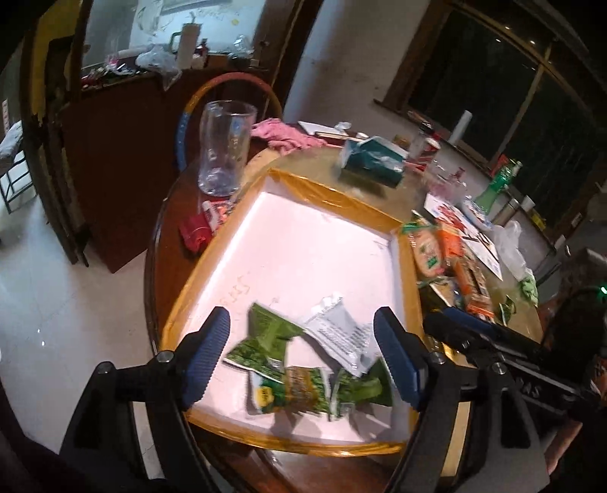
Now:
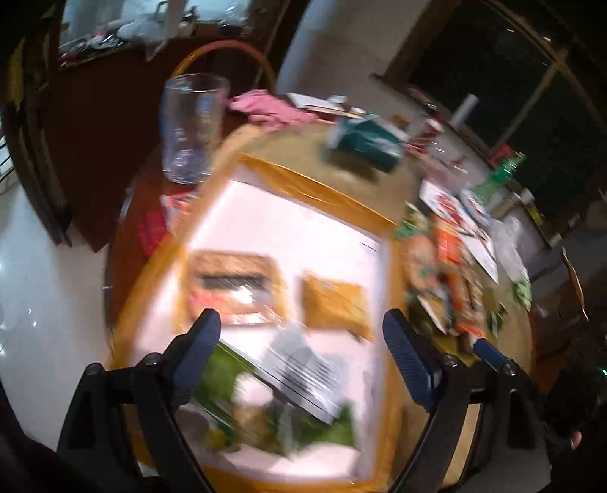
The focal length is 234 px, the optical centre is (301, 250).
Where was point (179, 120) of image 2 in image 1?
[214, 140]
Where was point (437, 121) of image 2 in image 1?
[436, 139]
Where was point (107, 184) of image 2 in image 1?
[126, 207]
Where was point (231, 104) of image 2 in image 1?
[252, 131]
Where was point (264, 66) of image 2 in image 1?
[272, 97]
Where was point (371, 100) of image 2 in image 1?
[372, 125]
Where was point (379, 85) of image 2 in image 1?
[380, 110]
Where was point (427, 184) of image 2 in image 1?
[429, 197]
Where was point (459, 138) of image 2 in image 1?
[458, 154]
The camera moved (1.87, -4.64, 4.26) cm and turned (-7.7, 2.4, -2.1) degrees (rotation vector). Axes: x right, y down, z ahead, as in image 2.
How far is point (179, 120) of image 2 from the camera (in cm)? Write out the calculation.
Same point in image 1: (214, 140)
Lens distortion: too large to triangulate
Estimated depth ≈ 22.8 cm
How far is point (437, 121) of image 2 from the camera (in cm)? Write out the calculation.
Same point in image 1: (436, 139)
Lens distortion: too large to triangulate
Estimated depth ≈ 64.5 cm
